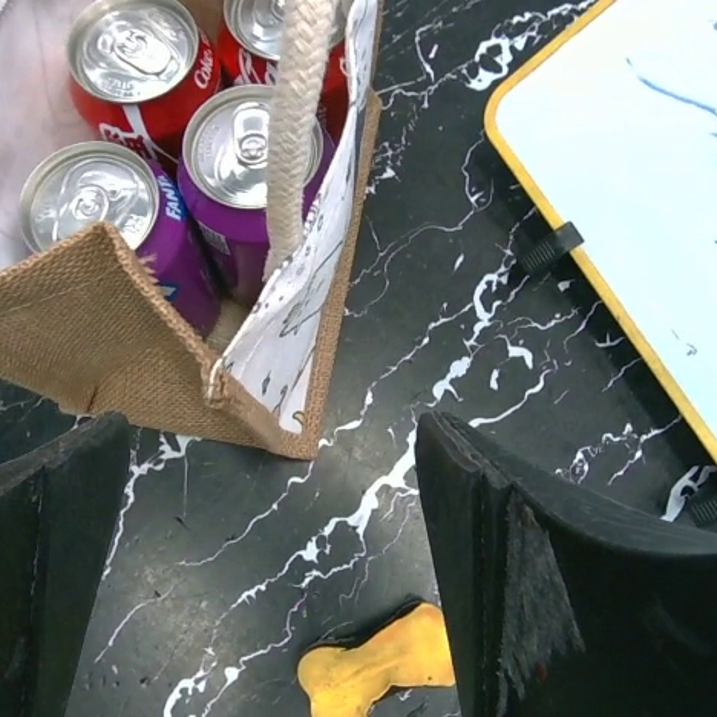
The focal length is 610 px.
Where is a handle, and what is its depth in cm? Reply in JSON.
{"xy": [316, 8], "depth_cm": 11.7}
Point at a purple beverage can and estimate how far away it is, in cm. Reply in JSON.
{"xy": [88, 184], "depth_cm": 22.8}
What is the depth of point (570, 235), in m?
0.299
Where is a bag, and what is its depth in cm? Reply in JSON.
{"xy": [71, 322], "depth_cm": 22.6}
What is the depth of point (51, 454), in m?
0.111
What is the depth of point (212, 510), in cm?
31.1
